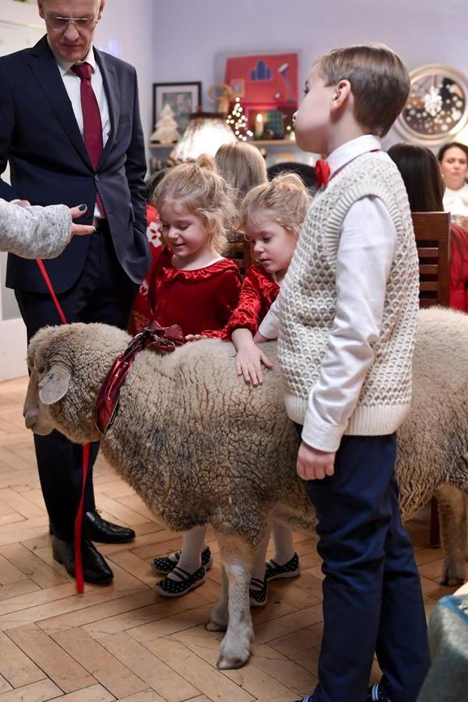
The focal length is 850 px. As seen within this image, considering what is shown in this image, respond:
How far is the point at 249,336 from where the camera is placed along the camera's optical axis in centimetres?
217

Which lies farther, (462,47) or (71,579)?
(462,47)

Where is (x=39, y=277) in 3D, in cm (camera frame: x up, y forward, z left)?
(22, 260, 60)

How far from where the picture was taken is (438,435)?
2057 millimetres

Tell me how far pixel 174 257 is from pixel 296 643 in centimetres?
115

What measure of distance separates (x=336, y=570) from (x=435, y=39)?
6.35m

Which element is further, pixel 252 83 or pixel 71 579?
pixel 252 83

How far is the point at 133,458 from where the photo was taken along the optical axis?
7.21 feet

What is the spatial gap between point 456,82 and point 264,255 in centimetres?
547

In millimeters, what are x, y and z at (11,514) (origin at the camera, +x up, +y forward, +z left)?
(-632, 3274, 857)

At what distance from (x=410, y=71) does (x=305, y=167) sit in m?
3.06

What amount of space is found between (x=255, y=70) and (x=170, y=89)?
84cm

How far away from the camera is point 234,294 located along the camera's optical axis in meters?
2.52

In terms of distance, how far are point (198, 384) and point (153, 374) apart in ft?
0.48

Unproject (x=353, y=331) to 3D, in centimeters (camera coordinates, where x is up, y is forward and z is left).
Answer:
(4, 159, -22)

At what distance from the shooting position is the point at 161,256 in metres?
2.64

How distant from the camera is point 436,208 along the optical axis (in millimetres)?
3038

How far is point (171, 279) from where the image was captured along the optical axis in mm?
2529

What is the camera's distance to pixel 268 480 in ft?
6.78

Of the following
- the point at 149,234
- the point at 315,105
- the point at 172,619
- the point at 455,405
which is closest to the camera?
the point at 315,105

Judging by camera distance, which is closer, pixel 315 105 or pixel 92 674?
pixel 315 105

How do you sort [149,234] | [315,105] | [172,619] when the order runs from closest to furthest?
[315,105]
[172,619]
[149,234]

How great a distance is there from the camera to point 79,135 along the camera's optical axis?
258cm
